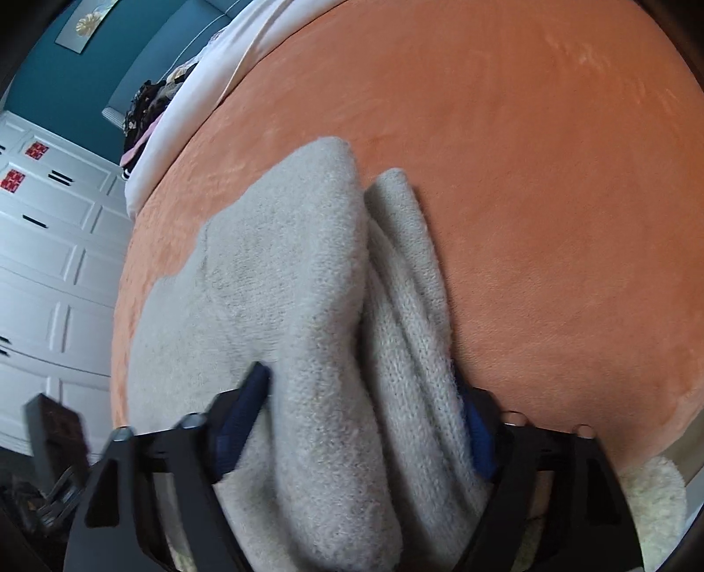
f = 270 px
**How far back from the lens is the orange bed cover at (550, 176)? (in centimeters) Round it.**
The depth is 10 centimeters.

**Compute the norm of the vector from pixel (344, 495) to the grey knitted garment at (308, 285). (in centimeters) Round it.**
That's roughly 8 centimeters.

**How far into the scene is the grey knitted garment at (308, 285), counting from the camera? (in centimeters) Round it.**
It's about 10 centimeters away.

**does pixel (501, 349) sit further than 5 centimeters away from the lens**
Yes

